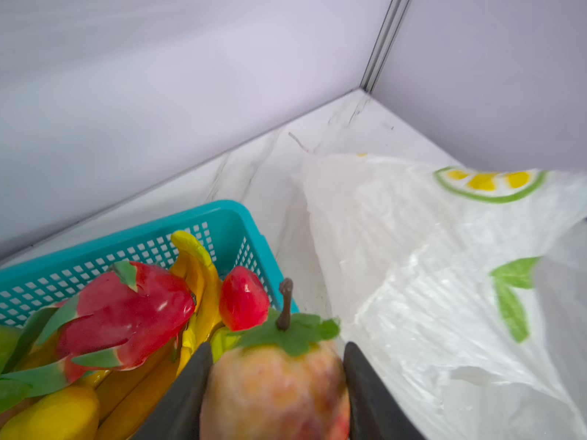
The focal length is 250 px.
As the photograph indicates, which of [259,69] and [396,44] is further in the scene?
[396,44]

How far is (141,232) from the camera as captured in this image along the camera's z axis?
266 millimetres

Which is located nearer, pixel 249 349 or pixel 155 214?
pixel 249 349

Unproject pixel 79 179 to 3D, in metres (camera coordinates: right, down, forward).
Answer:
(-0.309, -0.055, 0.338)

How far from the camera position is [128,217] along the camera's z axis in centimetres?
38.1

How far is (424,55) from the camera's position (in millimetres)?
586

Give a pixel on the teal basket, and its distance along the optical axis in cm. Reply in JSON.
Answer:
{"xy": [124, 235], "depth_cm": 26.1}

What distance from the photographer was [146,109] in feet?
1.115

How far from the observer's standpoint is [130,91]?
311 millimetres

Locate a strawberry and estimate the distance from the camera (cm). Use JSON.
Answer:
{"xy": [242, 301], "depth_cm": 23.2}

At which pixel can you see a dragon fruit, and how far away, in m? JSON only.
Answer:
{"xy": [124, 316], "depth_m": 0.208}

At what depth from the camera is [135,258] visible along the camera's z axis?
0.283 meters

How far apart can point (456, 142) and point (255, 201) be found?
0.524m

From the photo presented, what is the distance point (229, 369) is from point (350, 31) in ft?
2.089

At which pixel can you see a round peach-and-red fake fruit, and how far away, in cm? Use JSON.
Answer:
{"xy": [273, 389], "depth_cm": 6.5}

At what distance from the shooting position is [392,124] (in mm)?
617

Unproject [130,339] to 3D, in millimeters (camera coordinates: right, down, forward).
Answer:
(-143, 97, 208)

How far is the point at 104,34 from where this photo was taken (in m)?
0.257

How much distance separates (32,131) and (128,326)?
0.249m

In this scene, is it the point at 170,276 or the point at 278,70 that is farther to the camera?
the point at 278,70

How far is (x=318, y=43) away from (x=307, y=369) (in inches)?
21.86
